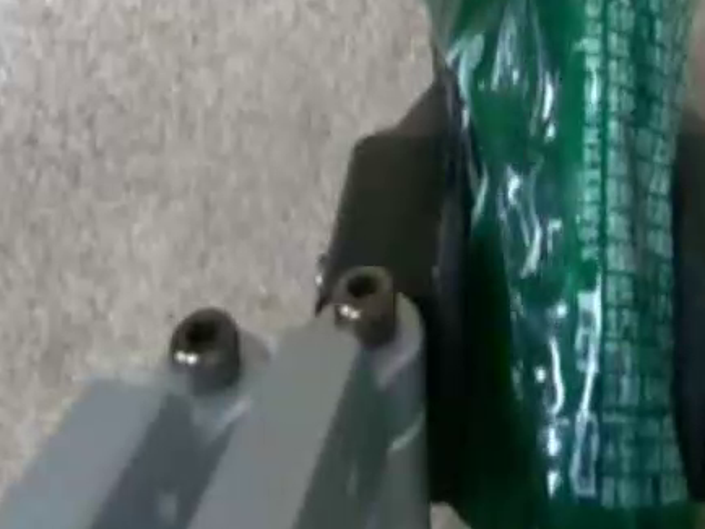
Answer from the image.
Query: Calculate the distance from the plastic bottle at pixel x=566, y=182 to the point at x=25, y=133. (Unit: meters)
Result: 0.140 m
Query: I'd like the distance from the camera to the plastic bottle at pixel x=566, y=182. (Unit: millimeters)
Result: I'd say 92 mm.
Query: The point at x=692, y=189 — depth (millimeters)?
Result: 96 mm.
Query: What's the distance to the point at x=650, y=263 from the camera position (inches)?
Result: Somewhere near 3.6 in.
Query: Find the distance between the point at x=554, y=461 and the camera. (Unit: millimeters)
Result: I'd say 91 mm.
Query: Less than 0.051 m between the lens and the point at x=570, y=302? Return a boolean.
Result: false
